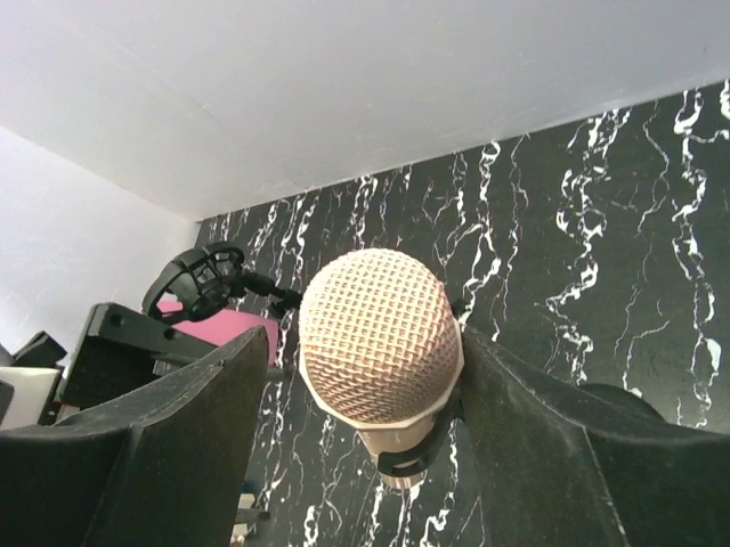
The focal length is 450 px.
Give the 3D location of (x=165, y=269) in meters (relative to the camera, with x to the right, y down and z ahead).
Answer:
(-0.160, -0.007, 0.356)

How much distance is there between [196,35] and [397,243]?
0.37 m

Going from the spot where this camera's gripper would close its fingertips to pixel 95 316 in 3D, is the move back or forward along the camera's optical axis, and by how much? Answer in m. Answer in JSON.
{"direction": "forward", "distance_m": 0.116}

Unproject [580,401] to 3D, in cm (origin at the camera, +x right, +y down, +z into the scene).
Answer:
(4.1, 2.4, 8.5)

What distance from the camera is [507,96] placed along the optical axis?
0.54 meters

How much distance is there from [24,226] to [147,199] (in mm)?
248

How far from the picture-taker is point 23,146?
2.762 feet

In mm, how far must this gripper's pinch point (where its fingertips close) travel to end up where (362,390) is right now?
35

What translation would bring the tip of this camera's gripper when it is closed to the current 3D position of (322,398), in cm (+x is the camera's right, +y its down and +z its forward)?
(-1.0, 1.3, -2.7)

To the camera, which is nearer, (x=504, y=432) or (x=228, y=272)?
(x=504, y=432)

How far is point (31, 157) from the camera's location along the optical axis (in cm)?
85.1

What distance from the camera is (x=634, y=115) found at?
49.4cm

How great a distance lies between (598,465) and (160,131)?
842 mm

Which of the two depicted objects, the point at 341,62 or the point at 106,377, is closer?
the point at 106,377

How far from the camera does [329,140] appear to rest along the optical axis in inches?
27.06

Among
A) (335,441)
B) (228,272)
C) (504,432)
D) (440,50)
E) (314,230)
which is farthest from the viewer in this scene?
(314,230)

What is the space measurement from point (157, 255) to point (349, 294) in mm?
1032

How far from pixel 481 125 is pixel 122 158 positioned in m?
0.69

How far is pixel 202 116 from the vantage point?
698 mm

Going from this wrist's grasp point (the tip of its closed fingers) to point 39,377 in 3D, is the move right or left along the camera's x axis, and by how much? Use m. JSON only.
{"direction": "left", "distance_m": 0.172}

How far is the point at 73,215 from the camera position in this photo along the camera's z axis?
2.954 feet

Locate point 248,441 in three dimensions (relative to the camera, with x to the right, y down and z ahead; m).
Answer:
(-0.032, 0.045, 0.123)

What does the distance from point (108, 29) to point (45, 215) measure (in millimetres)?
468

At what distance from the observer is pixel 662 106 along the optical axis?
1.571 feet

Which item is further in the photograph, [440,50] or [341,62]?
[341,62]

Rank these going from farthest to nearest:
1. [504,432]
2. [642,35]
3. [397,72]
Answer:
[397,72]
[642,35]
[504,432]

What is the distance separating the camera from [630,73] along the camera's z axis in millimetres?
471
